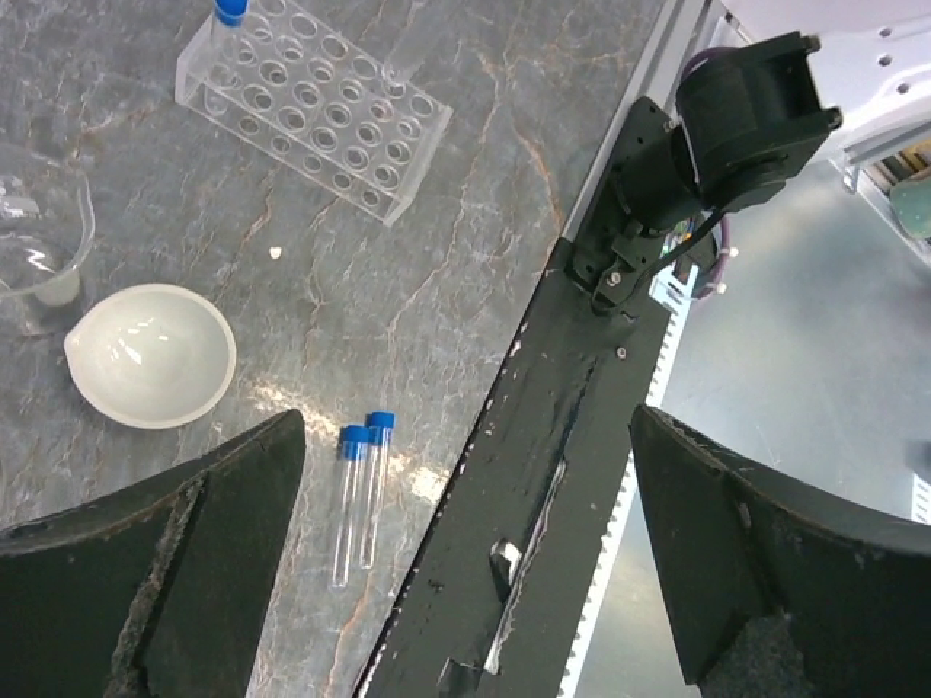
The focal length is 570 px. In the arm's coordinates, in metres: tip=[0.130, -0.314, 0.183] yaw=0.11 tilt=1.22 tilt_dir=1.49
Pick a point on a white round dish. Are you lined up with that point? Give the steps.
White round dish: pixel (150, 355)
Spot straight below the gripper: (317, 472)
Error right in the image ≈ -0.083 m
Error up in the image ≈ 0.047 m
Image right, in the arm's axes = (cos(yaw), sin(yaw)) = (cos(0.11), sin(0.11)) = (0.994, 0.110)
Image up, in the arm's axes = (-sin(yaw), cos(yaw)) = (-0.110, 0.994)
Move = error right × image right + error up × image up = -0.083 × (0.994, 0.110) + 0.047 × (-0.110, 0.994) = (-0.088, 0.038) m
Goal = tip + move = (0.130, -0.314) + (-0.088, 0.038) = (0.042, -0.276) m
Distance to move = √((-0.088)² + 0.038²) = 0.096 m
Lined up (within 0.02 m)? 0.096 ≥ 0.02, so no
